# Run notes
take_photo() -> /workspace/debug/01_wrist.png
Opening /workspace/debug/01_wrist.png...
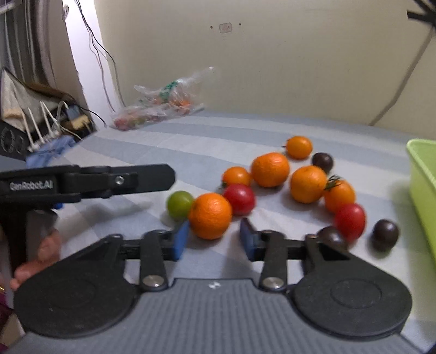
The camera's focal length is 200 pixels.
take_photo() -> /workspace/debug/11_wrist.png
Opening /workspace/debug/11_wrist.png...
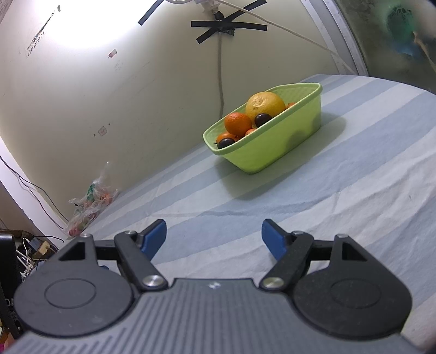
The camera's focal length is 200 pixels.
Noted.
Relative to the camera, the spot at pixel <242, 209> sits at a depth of 8.7 in.
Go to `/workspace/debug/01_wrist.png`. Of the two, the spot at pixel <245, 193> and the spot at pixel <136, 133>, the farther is the spot at pixel <136, 133>.
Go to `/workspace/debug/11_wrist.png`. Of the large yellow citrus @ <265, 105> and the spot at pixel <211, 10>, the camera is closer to the large yellow citrus @ <265, 105>.
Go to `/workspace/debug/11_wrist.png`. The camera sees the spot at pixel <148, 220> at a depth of 13.4 in.
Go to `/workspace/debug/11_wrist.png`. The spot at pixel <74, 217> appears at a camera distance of 26.0 in.
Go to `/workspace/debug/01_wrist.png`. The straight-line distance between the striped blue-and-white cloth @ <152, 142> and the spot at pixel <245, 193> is 11.5 in.
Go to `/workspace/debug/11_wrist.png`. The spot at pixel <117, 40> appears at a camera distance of 18.2 in.
